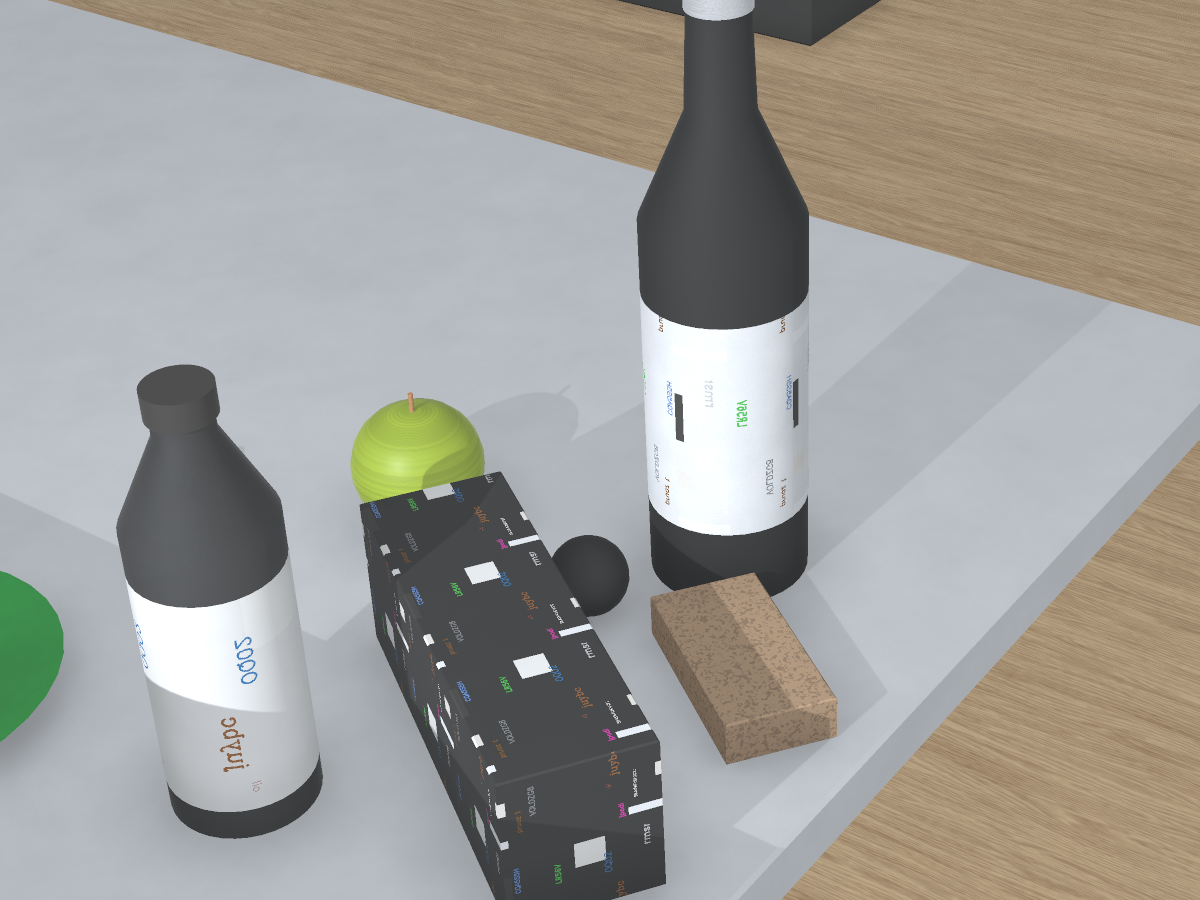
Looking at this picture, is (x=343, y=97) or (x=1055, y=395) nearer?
(x=1055, y=395)

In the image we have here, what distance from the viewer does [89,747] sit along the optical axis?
39.52 inches

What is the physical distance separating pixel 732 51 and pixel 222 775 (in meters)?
0.37

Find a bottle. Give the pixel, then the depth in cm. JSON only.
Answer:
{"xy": [725, 326], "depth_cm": 98.6}

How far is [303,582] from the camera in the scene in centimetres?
110.0

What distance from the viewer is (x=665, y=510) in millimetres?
1057

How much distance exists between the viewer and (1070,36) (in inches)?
130.67

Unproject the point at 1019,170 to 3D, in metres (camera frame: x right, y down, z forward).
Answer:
(0.550, -0.366, 2.965)

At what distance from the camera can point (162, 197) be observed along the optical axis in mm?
1457

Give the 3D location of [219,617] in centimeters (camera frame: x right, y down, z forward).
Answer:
(-14.9, 6.6, 88.7)

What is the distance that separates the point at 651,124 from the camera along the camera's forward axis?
10.288 ft

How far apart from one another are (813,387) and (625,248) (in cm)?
19.5

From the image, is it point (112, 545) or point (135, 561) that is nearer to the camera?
point (135, 561)

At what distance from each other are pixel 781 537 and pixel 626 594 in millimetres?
80

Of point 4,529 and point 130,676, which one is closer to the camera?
point 130,676

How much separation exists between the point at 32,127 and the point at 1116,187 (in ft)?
5.65

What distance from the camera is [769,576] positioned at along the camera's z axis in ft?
3.49

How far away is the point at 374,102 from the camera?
1565 millimetres
